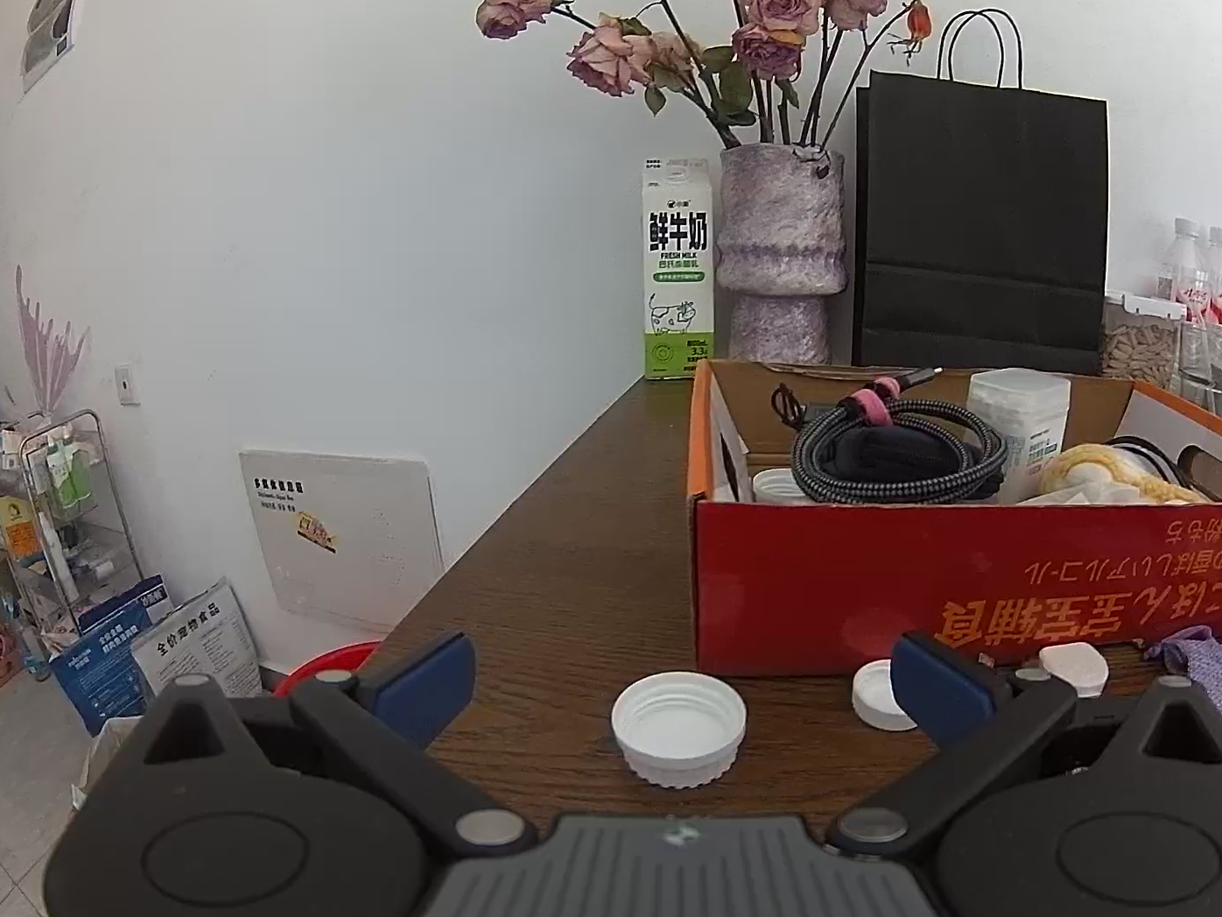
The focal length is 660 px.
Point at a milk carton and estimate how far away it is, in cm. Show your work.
Location: (677, 230)
Edges: (644, 269), (712, 267)
Apparent span = sqrt((712 - 644)^2 + (269 - 267)^2) = 68 px
Real span: about 7.0 cm
Distance = focal length * real span / apparent span = 660 * 7.0 / 68 = 67.9 cm
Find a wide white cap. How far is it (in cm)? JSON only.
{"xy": [677, 724], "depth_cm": 19.2}
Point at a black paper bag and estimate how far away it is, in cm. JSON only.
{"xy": [983, 186], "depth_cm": 55.2}
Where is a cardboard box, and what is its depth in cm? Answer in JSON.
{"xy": [798, 590], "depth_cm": 21.6}
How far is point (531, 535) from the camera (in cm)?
34.9
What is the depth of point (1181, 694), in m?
0.074
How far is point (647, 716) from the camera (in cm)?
19.6
